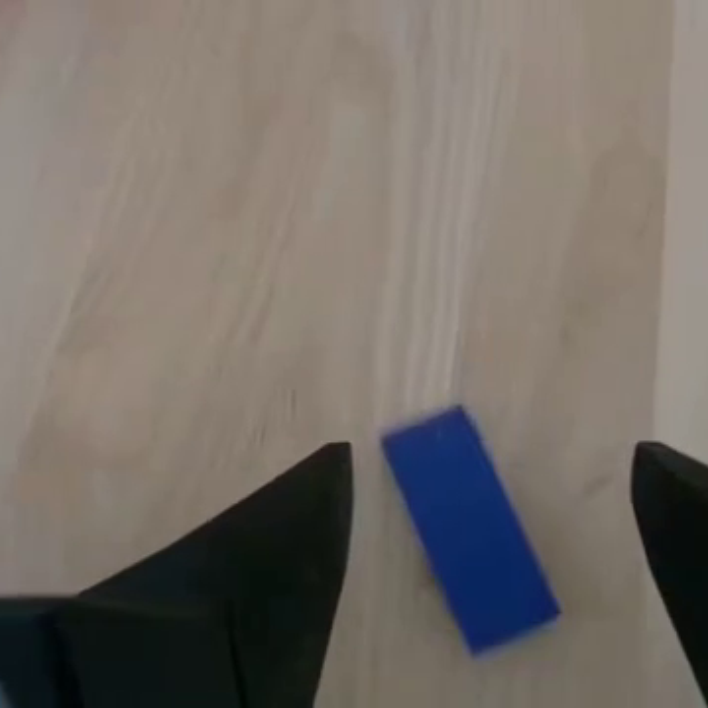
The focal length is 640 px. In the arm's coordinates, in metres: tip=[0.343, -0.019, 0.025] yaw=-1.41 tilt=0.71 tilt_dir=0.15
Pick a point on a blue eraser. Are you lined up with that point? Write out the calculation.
Blue eraser: pixel (480, 557)
Where the gripper would land, going straight down: (475, 490)
Offset right in the picture ≈ 0.001 m
Offset up in the picture ≈ -0.013 m
Picture right, in the arm's axes = (cos(yaw), sin(yaw)) = (cos(-1.41), sin(-1.41)) = (0.160, -0.987)
Picture up, in the arm's axes = (-sin(yaw), cos(yaw)) = (0.987, 0.160)
Move = offset right × picture right + offset up × picture up = 0.001 × (0.160, -0.987) + (-0.013) × (0.987, 0.160) = (-0.013, -0.003) m
New position = tip + move = (0.343, -0.019) + (-0.013, -0.003) = (0.330, -0.022) m
Length of the move = √((-0.013)² + (-0.003)²) = 0.013 m
Lined up (within 0.02 m)? 0.013 < 0.02, so yes
